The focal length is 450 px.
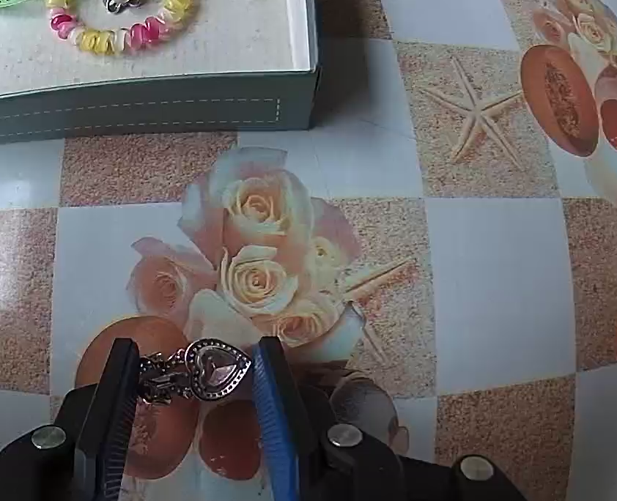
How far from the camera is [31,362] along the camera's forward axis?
0.127 metres

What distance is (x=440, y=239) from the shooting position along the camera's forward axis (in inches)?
5.96

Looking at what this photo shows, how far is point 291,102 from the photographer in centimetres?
13.3

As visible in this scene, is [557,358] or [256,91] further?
[557,358]

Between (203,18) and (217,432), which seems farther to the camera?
(203,18)

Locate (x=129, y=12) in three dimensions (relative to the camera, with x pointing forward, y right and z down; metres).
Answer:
(0.153, -0.068, -0.098)

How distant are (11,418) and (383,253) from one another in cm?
13.9

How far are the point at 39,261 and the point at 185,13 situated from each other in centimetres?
11.1

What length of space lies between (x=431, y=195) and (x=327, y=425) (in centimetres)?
9.5

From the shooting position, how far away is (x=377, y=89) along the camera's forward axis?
161 mm

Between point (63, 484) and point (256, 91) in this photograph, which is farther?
point (256, 91)

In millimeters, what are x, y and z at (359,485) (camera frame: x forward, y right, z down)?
(67, 10, 38)

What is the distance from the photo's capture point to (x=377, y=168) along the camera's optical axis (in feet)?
0.505

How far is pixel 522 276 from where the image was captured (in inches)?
5.99

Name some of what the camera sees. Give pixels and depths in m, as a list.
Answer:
- silvery heart charm (206, 370): 0.121 m

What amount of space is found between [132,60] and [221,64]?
35mm

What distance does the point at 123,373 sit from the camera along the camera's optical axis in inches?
3.59

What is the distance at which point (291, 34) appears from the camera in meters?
0.160
